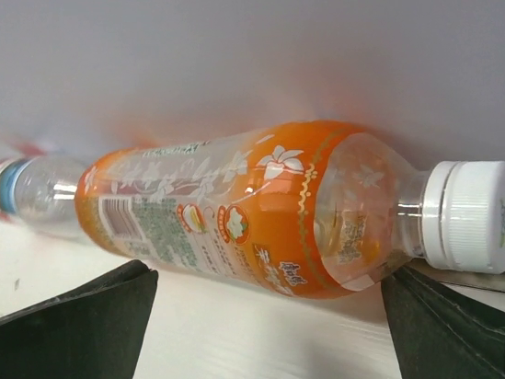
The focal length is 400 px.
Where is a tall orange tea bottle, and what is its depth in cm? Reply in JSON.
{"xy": [289, 207], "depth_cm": 10.9}
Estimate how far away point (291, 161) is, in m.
0.11
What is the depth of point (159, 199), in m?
0.15
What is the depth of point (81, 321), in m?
0.09
